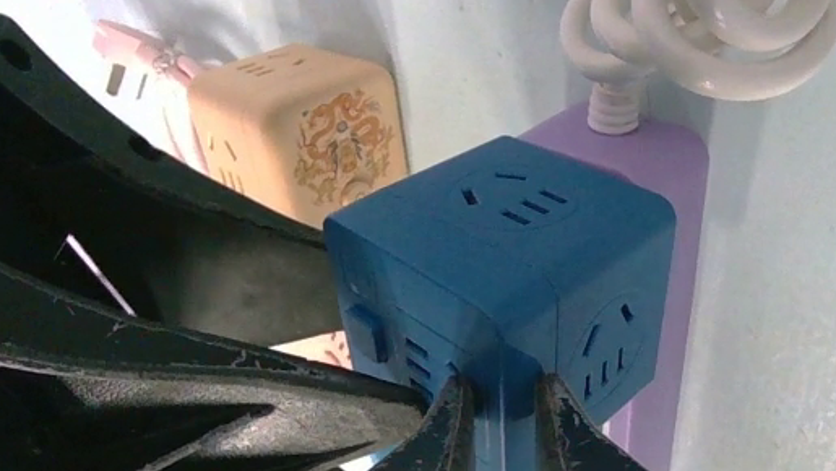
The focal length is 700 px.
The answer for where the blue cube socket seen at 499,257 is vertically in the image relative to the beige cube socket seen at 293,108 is down.
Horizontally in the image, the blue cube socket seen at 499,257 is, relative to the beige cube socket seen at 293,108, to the right.
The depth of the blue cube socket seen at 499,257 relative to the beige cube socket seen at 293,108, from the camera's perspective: closer.
